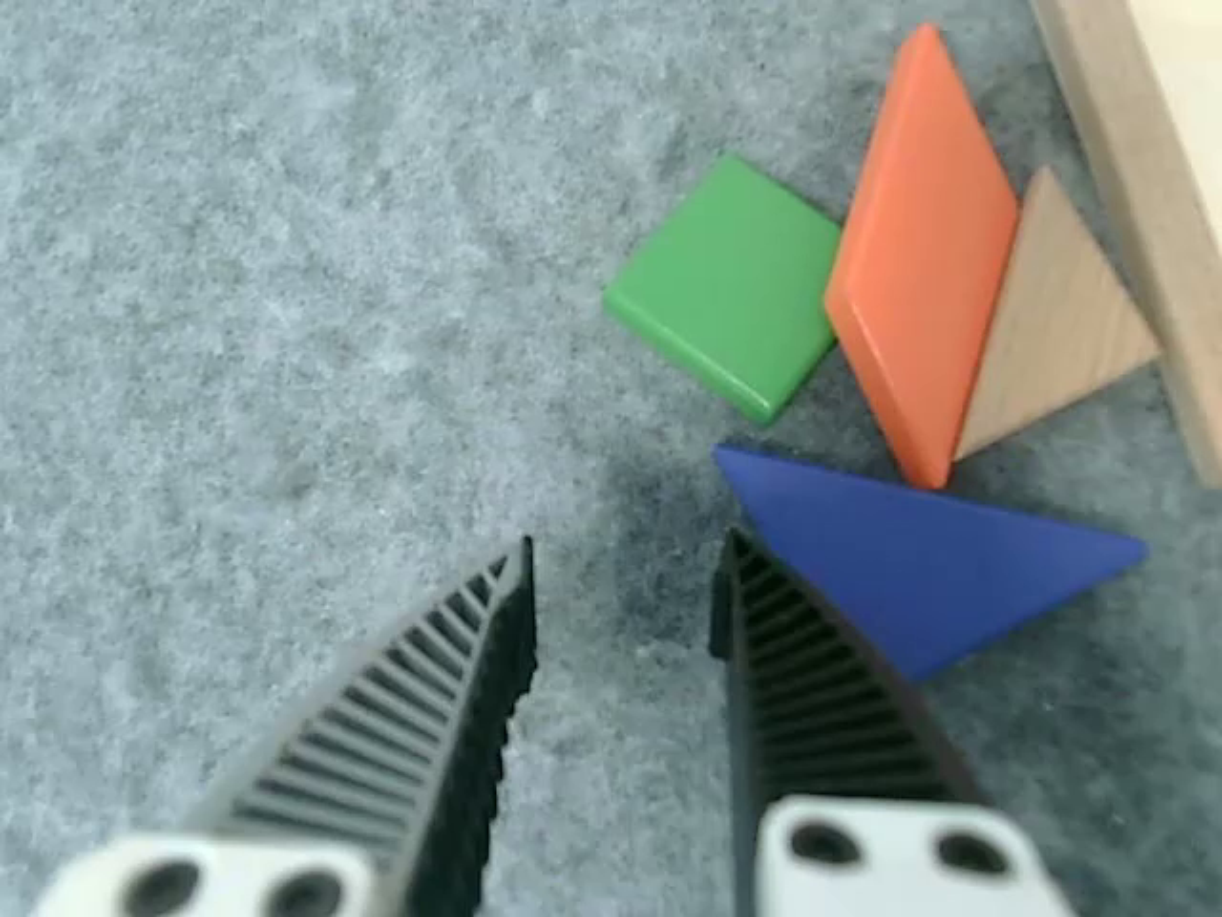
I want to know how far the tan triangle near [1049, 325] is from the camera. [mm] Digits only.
125
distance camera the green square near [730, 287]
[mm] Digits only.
132
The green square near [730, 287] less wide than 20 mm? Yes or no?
no
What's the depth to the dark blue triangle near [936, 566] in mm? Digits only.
121
